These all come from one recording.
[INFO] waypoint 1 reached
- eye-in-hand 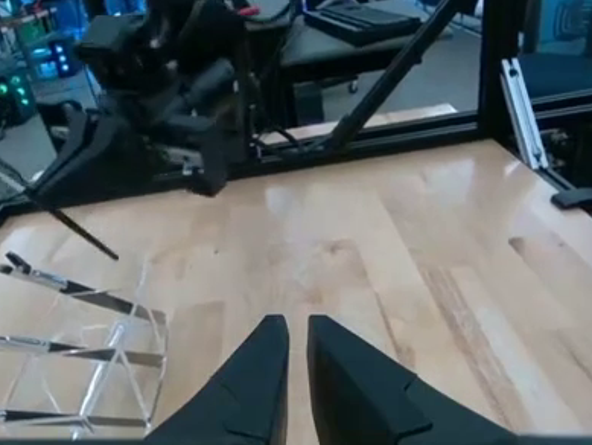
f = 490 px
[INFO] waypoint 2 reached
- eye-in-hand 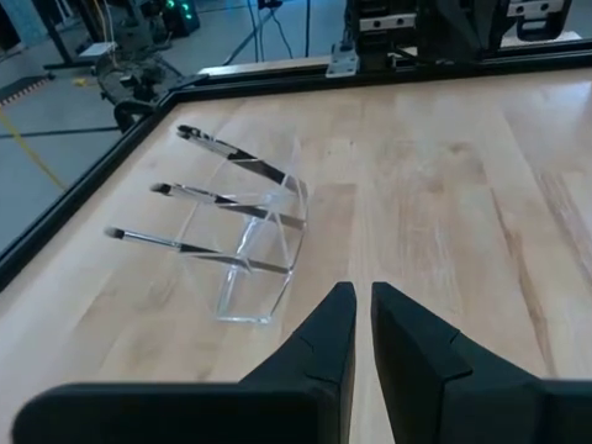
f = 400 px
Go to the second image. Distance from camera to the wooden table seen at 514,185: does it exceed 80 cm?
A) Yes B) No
B
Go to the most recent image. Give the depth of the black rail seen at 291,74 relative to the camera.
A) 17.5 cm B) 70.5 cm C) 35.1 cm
B
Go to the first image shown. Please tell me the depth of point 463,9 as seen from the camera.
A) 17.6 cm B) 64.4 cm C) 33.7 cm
B
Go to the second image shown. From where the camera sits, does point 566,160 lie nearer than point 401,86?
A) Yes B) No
A
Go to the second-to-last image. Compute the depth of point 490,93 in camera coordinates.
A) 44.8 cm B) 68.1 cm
B
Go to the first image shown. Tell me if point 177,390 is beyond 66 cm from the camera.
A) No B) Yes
A
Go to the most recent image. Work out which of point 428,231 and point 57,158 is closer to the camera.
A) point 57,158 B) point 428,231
B
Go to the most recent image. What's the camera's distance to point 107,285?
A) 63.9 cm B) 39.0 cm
B
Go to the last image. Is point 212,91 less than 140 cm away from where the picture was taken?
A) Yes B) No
A
